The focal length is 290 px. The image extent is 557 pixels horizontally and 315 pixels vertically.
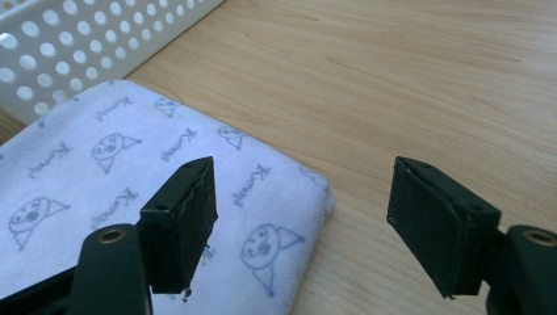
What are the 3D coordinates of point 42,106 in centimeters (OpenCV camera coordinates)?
(-17.2, -3.7, 20.7)

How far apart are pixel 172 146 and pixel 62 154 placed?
2.65 inches

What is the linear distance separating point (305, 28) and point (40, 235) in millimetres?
260

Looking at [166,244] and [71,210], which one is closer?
[166,244]

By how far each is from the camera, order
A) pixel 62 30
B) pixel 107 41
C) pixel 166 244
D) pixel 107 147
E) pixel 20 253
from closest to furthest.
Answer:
pixel 166 244 < pixel 20 253 < pixel 107 147 < pixel 62 30 < pixel 107 41

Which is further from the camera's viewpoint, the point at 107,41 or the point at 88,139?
the point at 107,41

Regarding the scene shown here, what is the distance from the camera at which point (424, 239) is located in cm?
8.1

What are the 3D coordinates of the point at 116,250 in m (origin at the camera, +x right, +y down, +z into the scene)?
(-0.034, 0.020, 0.060)

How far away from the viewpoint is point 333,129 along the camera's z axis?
7.93 inches

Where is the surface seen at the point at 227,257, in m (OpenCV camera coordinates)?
(-0.023, 0.046, 0.129)

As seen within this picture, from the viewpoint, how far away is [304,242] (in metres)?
0.129

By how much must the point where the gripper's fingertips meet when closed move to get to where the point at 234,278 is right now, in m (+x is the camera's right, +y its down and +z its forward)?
(-0.028, 0.046, 0.010)

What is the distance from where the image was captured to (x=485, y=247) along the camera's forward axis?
0.066 meters

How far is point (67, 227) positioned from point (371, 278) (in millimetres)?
157

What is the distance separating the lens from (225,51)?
26.7 centimetres

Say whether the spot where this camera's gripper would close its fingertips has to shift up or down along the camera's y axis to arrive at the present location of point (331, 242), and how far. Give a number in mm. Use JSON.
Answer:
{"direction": "down", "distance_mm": 40}

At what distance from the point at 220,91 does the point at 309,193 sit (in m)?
0.135

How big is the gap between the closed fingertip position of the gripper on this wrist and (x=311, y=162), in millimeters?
76

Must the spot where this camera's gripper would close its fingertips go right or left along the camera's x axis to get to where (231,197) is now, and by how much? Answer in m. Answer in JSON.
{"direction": "left", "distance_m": 0.033}

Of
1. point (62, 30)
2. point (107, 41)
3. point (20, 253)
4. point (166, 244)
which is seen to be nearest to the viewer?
point (166, 244)

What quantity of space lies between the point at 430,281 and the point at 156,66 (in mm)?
267

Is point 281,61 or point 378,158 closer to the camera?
point 378,158

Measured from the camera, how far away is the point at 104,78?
0.782 feet

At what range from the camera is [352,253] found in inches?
5.95

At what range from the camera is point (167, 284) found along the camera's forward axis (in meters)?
0.070

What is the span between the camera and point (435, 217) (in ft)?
0.247

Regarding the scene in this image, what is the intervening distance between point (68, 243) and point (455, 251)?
16.5cm
